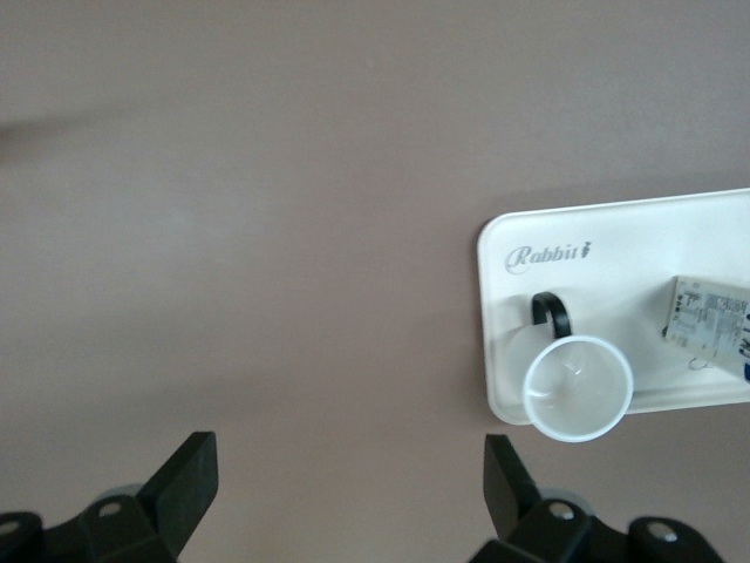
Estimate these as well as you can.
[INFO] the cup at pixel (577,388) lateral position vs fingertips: 21.7 centimetres right
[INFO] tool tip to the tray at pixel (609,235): 40.1 centimetres
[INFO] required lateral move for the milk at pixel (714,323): right
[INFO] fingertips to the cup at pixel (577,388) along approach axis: 30.2 centimetres
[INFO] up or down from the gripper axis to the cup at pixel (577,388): down
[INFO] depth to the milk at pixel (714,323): 41.0 centimetres
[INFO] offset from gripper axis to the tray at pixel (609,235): 24.5 centimetres right, then 8.8 centimetres up
